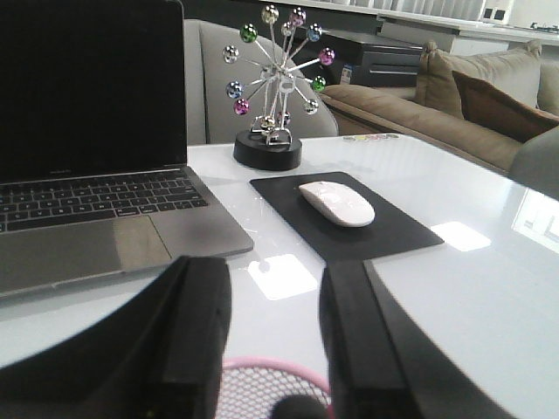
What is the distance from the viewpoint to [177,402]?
0.242ft

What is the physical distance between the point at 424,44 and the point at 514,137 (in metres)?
0.58

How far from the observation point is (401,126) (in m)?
1.40

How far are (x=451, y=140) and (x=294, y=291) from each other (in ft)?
3.40

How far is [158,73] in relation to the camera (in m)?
0.54

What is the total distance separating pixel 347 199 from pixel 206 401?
1.492ft

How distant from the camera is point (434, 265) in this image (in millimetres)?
457

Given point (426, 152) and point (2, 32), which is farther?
point (426, 152)

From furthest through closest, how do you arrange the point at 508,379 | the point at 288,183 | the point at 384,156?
1. the point at 384,156
2. the point at 288,183
3. the point at 508,379

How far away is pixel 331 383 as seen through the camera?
0.304 feet

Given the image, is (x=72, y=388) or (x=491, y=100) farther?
(x=491, y=100)

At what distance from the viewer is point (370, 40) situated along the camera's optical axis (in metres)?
1.97

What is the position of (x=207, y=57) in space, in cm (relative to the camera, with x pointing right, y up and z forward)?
(-15.0, 27.5, 88.9)

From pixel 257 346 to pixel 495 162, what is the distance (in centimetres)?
104.6

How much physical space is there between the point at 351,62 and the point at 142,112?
57.34 inches

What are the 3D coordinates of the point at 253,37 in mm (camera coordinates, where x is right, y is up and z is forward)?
(-35, 203, 570)

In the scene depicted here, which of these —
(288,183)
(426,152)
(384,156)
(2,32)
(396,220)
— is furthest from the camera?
(426,152)

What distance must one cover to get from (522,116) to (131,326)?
1.34m

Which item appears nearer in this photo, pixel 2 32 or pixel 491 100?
pixel 2 32

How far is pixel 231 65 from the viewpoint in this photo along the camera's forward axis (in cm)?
88.4

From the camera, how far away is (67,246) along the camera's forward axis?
38.7 cm

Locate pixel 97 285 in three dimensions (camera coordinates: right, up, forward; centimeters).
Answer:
(-15.2, -8.0, 35.9)

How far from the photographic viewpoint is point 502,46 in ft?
7.26
